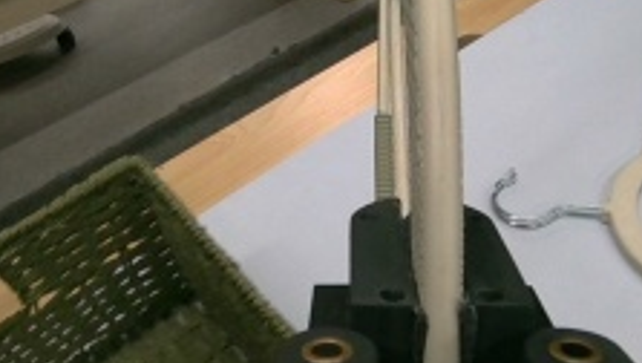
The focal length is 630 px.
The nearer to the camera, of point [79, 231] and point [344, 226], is point [79, 231].
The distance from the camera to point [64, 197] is 336 mm.
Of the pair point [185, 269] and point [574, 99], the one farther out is point [574, 99].
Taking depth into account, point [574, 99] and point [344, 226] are 233 mm apart.
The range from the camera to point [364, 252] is 93 mm.
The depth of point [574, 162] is 473 mm.
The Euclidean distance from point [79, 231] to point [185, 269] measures 70 mm.
